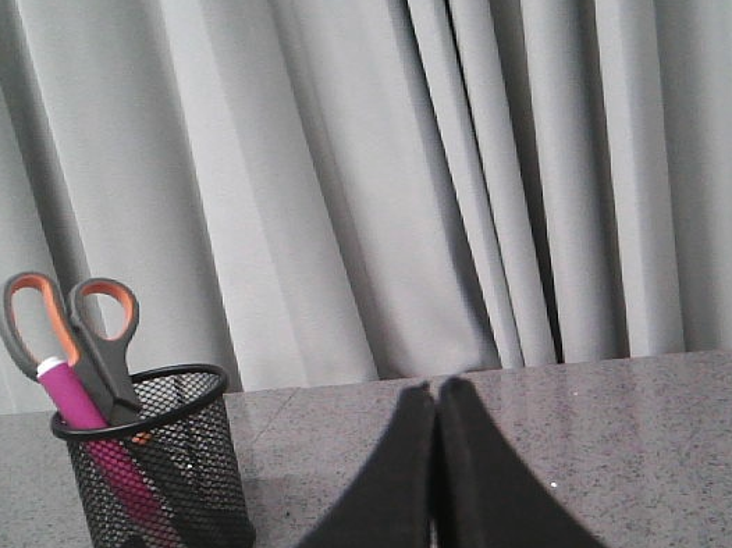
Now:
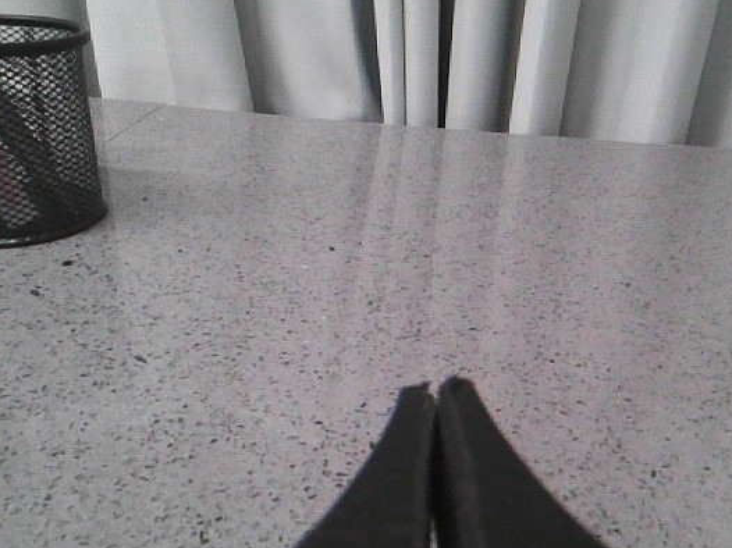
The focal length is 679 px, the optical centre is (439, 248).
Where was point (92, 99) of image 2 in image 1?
[235, 395]
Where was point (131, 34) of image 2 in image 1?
[265, 331]
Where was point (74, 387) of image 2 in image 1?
out of view
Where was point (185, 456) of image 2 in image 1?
out of view
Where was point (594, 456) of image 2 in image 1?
out of view
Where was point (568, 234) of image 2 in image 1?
[724, 491]
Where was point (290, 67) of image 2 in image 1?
[406, 329]
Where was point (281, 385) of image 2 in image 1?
out of view
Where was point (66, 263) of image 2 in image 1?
out of view
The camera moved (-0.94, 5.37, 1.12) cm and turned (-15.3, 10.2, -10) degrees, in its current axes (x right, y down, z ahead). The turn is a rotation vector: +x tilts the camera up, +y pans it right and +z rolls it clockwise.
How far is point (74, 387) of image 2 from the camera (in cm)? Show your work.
In image 1: out of view, so can't triangulate
Depth by eye ≈ 24.4 cm
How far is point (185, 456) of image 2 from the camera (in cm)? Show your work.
In image 1: out of view, so can't triangulate
Depth by eye ≈ 21.9 cm
